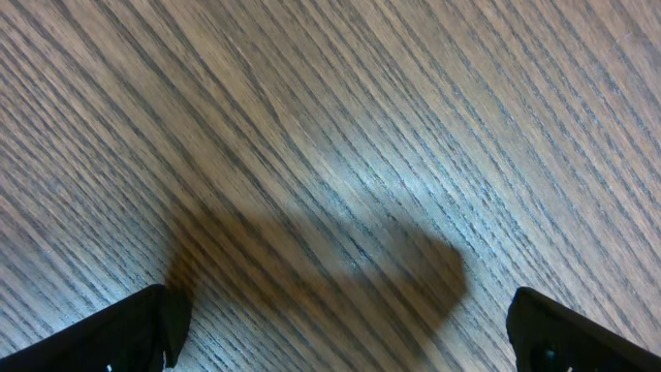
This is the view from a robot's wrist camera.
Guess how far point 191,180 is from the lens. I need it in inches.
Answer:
~3.7in
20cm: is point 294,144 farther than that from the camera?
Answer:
nope
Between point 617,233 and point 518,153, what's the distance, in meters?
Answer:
~0.049m
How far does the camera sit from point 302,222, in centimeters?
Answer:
~10.0cm
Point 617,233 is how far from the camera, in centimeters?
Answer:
~11.8cm
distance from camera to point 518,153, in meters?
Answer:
~0.110m
